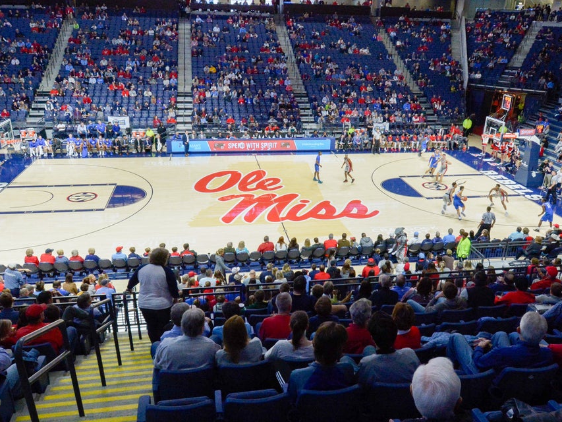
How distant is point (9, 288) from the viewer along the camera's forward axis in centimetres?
1123

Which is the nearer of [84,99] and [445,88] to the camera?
[84,99]

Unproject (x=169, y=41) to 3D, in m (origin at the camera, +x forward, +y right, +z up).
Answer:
(37.57, -8.46, 12.83)

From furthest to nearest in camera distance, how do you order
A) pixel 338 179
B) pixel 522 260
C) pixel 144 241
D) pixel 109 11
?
pixel 109 11, pixel 338 179, pixel 144 241, pixel 522 260

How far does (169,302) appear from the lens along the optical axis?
6.41m

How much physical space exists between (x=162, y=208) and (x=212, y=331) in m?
13.3

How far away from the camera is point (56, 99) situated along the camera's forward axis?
31043mm

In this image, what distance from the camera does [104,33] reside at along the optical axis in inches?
1450

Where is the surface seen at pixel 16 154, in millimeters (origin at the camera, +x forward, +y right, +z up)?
(26198, -13955, 2973)

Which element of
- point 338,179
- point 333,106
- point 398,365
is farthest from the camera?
point 333,106

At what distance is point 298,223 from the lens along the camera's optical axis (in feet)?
57.3

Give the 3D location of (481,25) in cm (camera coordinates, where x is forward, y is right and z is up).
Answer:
(4042, 1650, 1523)

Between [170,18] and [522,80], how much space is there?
88.8ft

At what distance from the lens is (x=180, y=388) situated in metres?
4.35

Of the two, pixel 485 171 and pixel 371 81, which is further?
pixel 371 81

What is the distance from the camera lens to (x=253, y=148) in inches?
1106

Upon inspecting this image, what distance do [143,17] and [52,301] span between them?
122 ft

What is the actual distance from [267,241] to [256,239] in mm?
1910

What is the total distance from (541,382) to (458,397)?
6.29ft

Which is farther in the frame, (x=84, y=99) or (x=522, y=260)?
(x=84, y=99)

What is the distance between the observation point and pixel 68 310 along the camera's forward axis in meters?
5.71

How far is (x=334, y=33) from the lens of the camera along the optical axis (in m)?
41.1

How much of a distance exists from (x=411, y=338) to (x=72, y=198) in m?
17.7
